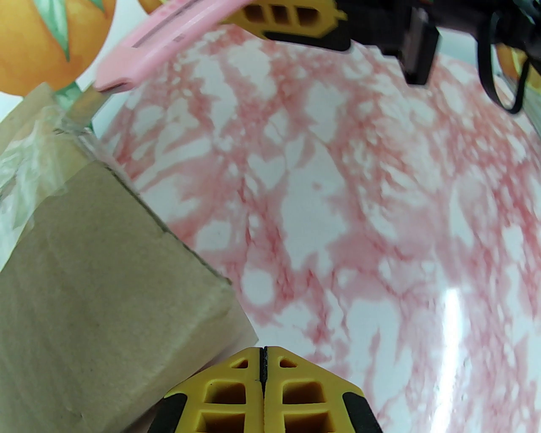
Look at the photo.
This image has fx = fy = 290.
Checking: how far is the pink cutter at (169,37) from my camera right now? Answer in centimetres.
6.7
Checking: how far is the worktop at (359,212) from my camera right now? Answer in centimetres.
23.9
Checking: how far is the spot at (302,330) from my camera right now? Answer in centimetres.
19.4
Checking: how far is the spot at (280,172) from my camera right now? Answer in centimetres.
26.4
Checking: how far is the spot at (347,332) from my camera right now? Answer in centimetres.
19.0
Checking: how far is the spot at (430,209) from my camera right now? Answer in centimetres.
23.6
